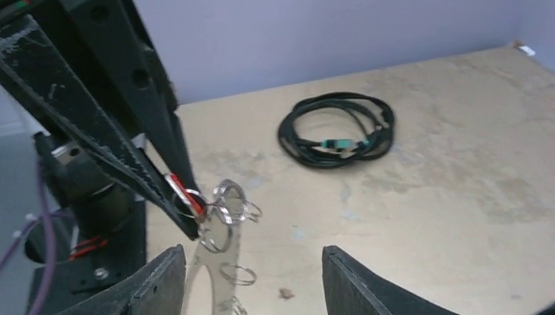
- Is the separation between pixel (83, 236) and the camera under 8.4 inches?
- No.
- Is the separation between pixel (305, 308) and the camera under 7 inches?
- No.
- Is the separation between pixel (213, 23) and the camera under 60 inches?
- Yes.
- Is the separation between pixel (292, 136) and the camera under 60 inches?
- Yes.
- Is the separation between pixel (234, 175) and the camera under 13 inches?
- No.
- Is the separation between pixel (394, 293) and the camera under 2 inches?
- No.
